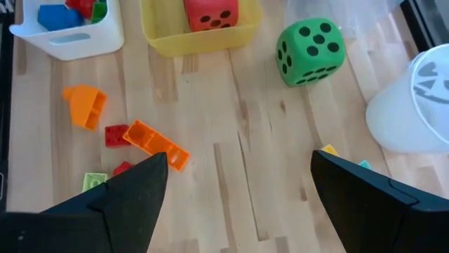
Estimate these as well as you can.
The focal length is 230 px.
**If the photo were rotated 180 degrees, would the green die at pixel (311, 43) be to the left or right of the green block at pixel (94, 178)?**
left

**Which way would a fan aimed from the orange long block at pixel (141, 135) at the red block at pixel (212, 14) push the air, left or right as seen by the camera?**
right

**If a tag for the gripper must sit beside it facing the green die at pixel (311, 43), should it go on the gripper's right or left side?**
right

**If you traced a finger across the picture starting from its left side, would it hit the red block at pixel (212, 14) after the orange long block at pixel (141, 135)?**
yes

